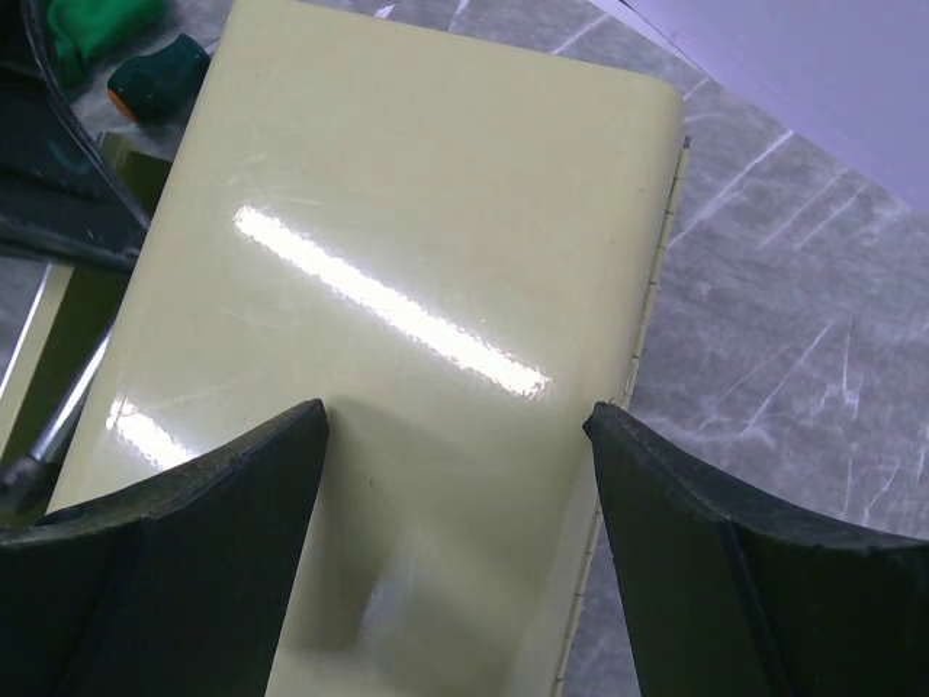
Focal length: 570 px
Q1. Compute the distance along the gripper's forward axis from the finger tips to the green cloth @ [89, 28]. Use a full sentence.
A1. The forward offset of the green cloth from the gripper's fingertips along the gripper's axis is 278 mm.

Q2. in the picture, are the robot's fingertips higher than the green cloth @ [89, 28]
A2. No.

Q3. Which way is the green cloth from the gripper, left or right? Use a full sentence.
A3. The side of the gripper that the green cloth is on is the left.

